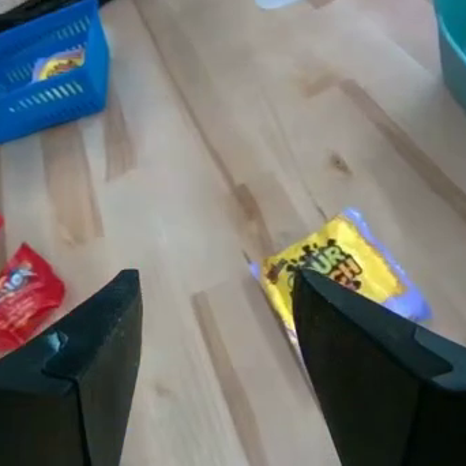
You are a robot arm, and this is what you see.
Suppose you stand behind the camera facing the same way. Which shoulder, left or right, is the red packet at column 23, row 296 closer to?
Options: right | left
left
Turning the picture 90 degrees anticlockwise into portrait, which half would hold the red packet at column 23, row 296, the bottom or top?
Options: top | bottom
bottom
